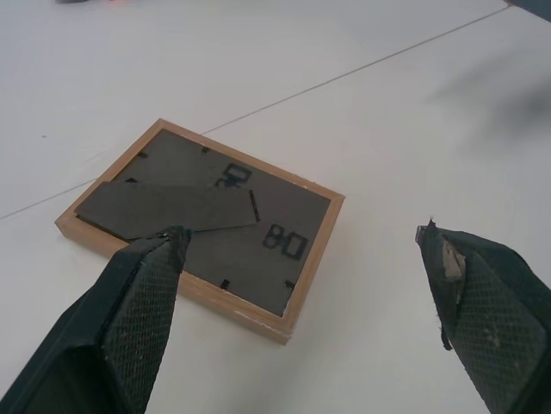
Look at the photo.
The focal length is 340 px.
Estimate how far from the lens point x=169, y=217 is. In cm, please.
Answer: 19.7 cm.
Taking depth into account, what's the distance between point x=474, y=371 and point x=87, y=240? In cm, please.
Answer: 19.4 cm.
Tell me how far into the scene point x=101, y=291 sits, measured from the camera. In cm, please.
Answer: 6.6 cm.
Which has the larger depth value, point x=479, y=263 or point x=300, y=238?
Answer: Point x=300, y=238.
